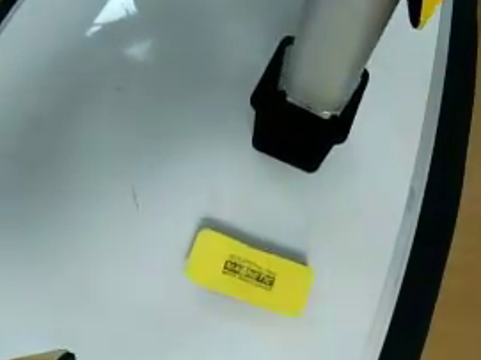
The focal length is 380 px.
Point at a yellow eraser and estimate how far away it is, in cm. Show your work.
Pixel: (265, 279)
Endpoints: (190, 252), (308, 296)
Span in pixels = sqrt((308 - 190)**2 + (296 - 252)**2) = 126 px
True span ~ 11.0 cm
Depth = focal length * true span / span in pixels = 380 * 11.0 / 126 = 33.2 cm
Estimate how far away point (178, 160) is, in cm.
36.0
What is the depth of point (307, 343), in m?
0.337
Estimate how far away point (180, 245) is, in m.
0.342
